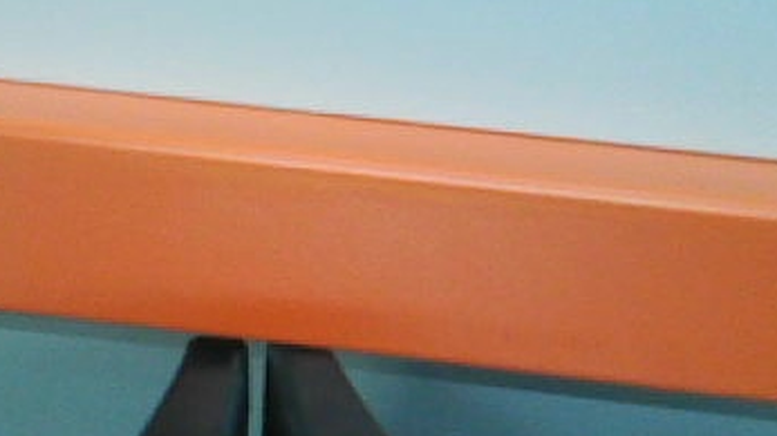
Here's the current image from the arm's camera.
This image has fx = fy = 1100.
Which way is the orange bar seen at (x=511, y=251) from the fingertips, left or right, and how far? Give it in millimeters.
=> right by 24
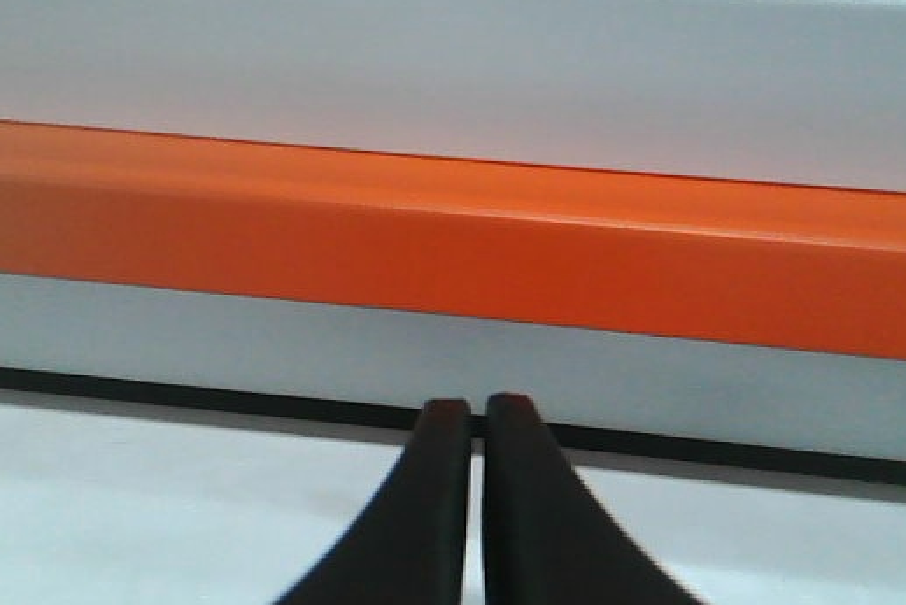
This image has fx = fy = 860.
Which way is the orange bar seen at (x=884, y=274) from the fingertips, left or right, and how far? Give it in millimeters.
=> right by 74
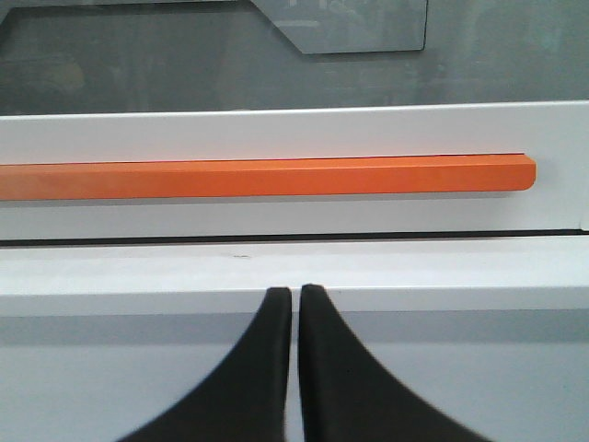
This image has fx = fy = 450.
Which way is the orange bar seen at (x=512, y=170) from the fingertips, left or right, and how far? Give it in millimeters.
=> right by 159
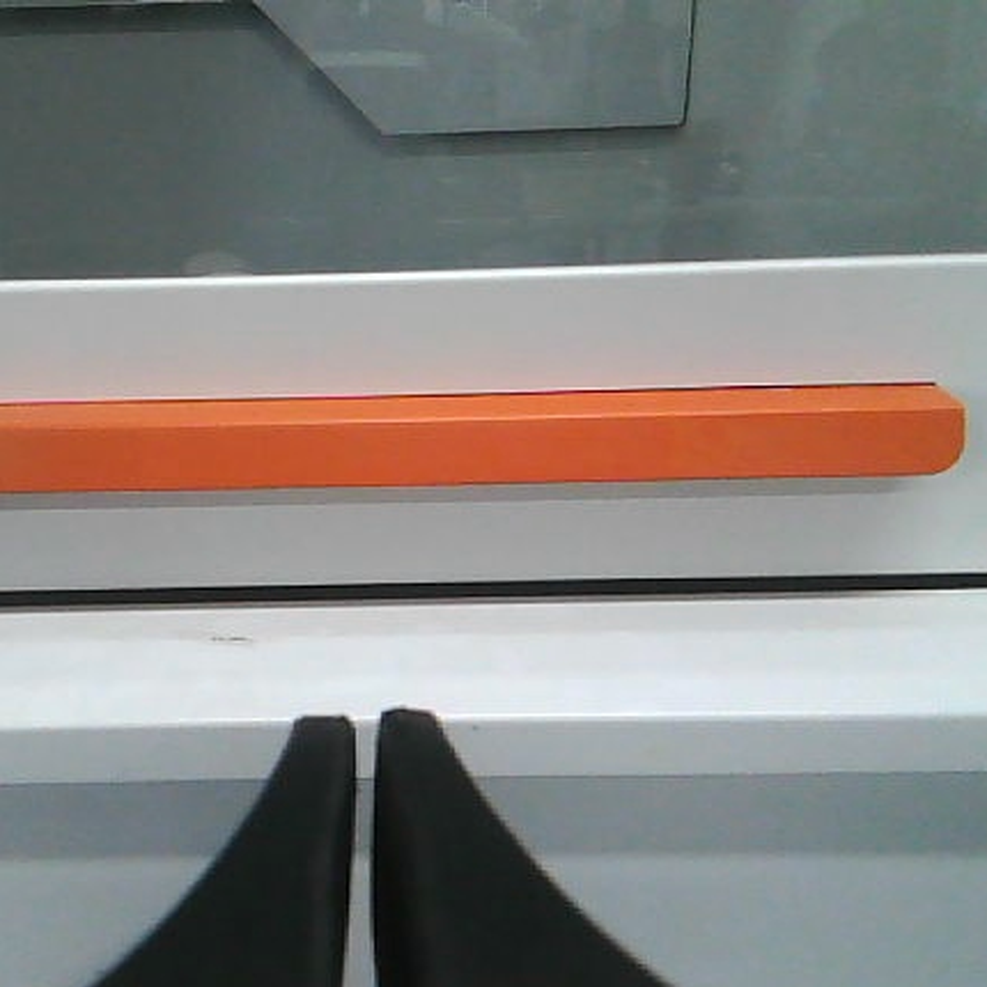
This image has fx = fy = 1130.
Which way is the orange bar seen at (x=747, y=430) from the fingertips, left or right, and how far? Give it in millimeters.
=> right by 114
